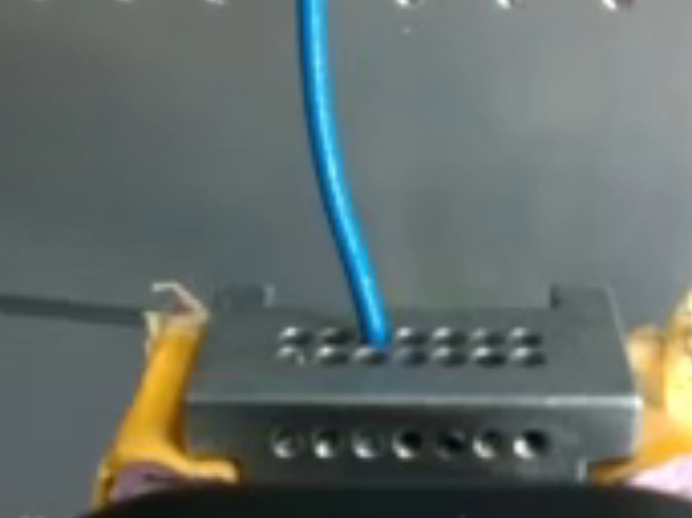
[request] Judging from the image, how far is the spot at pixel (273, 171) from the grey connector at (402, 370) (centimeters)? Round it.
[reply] about 14 cm
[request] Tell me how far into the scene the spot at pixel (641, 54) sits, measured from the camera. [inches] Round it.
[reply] about 9 in
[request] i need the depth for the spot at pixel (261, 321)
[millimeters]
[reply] about 124 mm
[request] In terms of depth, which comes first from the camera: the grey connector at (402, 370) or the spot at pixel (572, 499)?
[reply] the spot at pixel (572, 499)
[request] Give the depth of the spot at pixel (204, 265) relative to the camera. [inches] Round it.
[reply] about 10 in
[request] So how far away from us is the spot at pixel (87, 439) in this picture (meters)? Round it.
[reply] about 0.28 m
